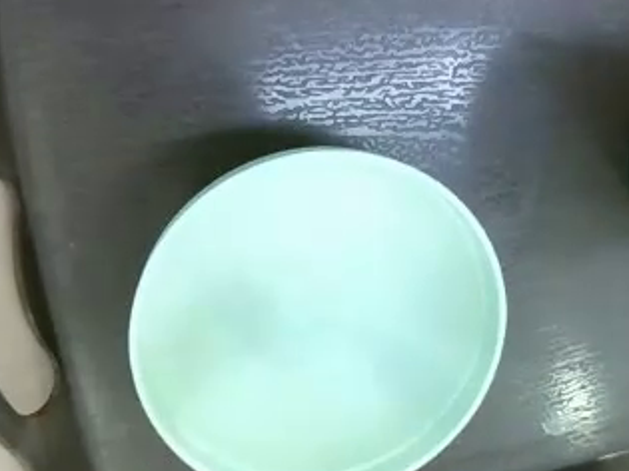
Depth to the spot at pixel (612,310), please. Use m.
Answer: 0.292m.
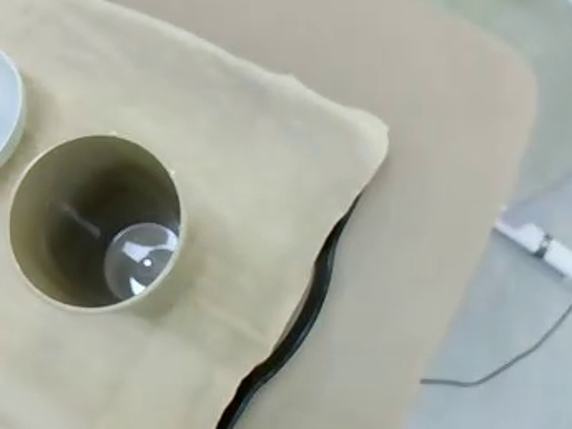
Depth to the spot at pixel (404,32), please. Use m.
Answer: 0.485m.
